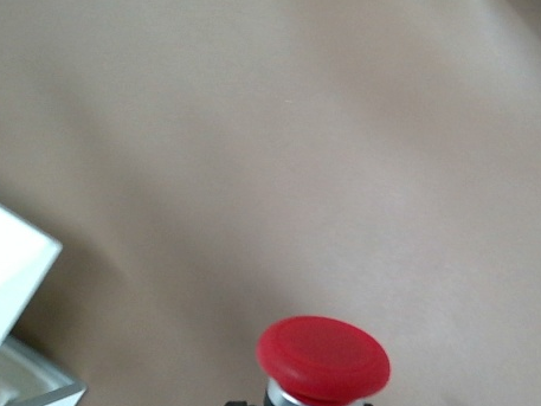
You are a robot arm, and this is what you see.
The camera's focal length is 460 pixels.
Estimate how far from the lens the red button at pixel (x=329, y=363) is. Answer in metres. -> 0.126
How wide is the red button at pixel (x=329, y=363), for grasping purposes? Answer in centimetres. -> 3.6
